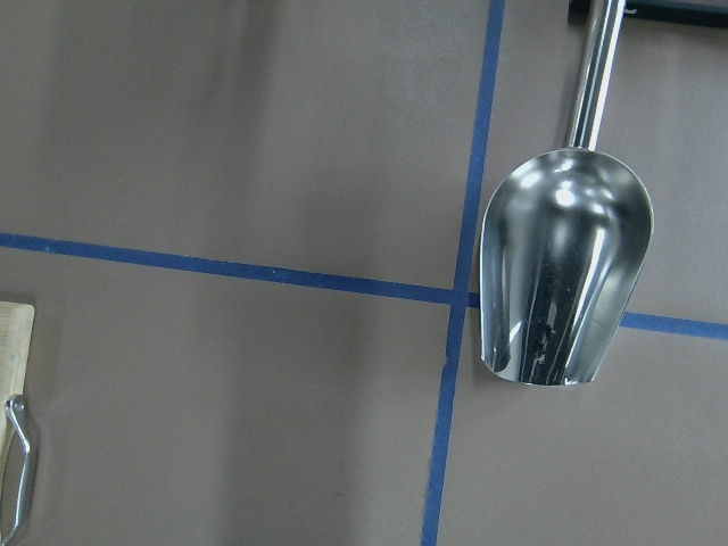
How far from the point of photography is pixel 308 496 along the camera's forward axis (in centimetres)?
35.0

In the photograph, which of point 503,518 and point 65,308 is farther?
point 65,308

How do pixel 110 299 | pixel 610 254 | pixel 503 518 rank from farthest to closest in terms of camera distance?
pixel 110 299 > pixel 503 518 > pixel 610 254

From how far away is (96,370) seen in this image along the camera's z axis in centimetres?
36.3

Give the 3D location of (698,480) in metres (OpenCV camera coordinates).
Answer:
(0.214, 0.134, 0.336)

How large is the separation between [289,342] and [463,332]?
117mm

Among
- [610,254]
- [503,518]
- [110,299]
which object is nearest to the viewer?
[610,254]

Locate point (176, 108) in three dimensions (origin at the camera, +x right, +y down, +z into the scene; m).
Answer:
(-0.133, -0.115, 0.371)

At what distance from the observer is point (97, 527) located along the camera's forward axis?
1.171 feet

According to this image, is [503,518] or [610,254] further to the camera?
[503,518]

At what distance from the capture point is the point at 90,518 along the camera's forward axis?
1.174ft

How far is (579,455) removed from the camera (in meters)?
0.34

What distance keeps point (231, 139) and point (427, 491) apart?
27.3 centimetres

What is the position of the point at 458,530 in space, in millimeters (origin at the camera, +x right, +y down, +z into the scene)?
(61, 169, 343)

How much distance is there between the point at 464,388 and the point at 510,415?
0.03 meters

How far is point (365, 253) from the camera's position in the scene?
0.36 m

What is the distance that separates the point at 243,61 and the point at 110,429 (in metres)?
0.27

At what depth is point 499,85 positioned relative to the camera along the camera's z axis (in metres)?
0.36

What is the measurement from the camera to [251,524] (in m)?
0.35

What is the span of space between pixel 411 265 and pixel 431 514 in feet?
0.54

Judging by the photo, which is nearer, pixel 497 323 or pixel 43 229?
pixel 497 323

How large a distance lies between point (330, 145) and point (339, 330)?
0.418ft

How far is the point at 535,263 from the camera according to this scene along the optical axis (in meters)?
0.32
